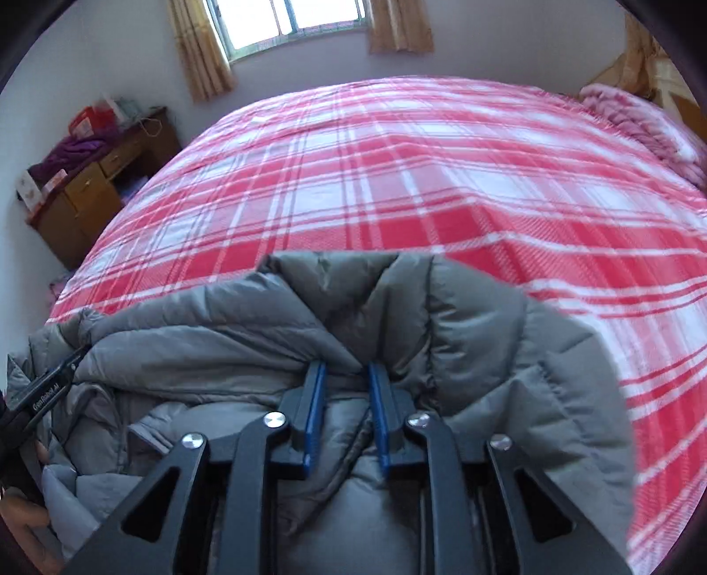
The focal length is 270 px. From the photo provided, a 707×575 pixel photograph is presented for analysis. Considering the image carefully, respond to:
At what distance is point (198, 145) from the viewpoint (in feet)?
1.751

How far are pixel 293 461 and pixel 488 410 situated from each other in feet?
0.227

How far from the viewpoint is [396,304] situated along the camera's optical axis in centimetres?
11.4

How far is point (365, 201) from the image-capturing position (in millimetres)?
212

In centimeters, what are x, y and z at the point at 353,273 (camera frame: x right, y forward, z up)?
(0.3, 12.1, 1.3)

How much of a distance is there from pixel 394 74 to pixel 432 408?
1861 mm

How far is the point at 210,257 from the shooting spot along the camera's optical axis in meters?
0.207

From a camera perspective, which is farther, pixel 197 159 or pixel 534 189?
pixel 197 159

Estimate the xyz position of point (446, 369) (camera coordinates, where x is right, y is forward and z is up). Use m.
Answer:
(0.039, 0.100, -0.026)

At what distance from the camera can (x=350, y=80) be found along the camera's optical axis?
1.284 meters

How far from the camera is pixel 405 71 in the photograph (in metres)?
1.203

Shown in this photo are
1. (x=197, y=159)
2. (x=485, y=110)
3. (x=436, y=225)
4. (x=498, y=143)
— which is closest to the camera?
(x=436, y=225)

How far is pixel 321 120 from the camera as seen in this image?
40.6 cm

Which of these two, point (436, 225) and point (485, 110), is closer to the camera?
point (436, 225)

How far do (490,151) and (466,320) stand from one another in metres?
0.259

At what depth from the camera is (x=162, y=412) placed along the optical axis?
0.364ft

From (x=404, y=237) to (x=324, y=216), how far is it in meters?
0.068
